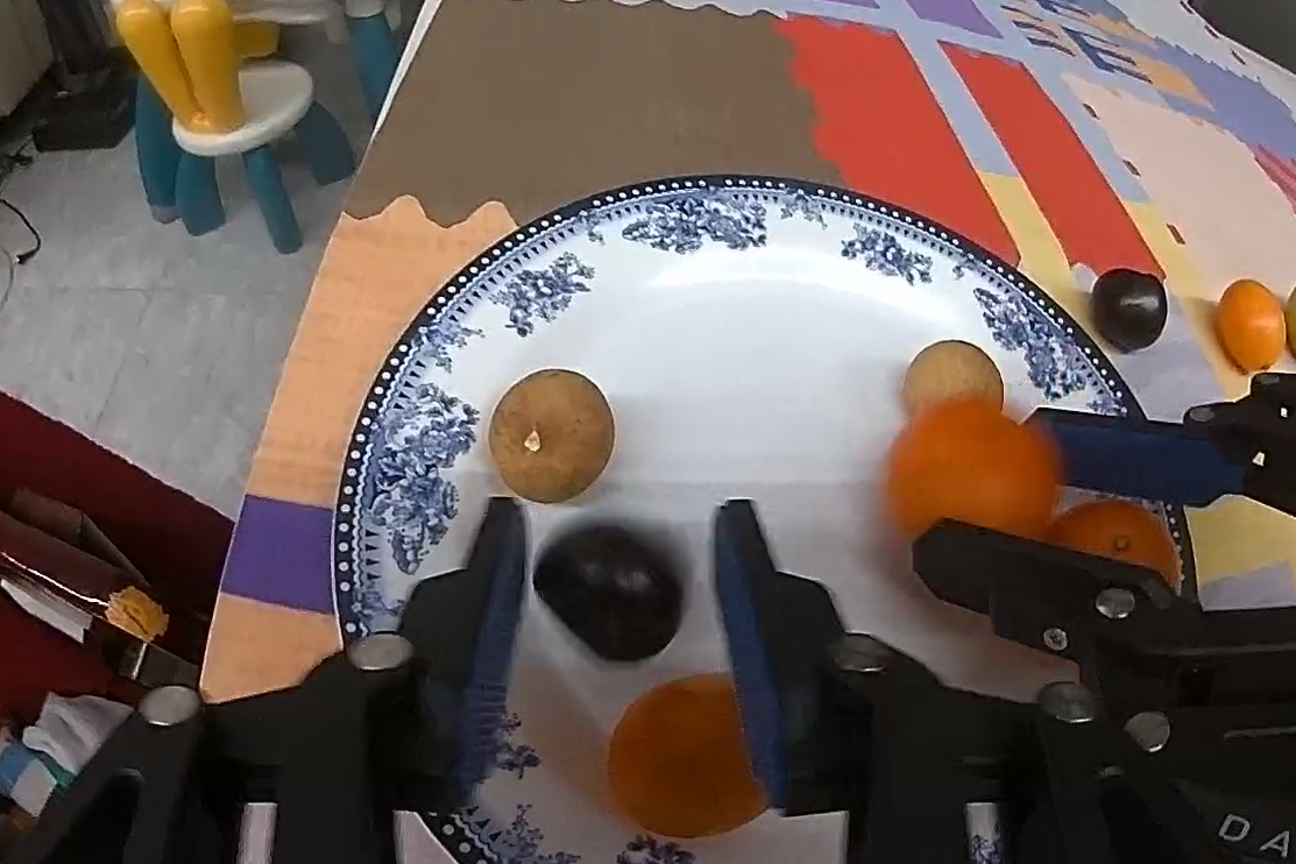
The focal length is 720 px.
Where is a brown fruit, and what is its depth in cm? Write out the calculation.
Pixel: (550, 436)
Edge pixels: (551, 368), (551, 503)
Apparent size = 503 - 368 = 135 px
True size ≈ 2.8 cm
Depth = focal length × true size / apparent size = 720 × 2.8 / 135 = 14.9 cm
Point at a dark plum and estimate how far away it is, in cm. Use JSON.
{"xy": [611, 590], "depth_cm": 10.4}
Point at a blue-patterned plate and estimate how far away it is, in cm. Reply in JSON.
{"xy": [710, 224], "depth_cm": 20.9}
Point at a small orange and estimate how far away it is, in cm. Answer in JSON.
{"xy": [687, 753], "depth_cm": 10.3}
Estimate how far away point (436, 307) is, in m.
0.17
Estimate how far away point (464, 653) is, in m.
0.08
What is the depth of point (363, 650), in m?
0.08
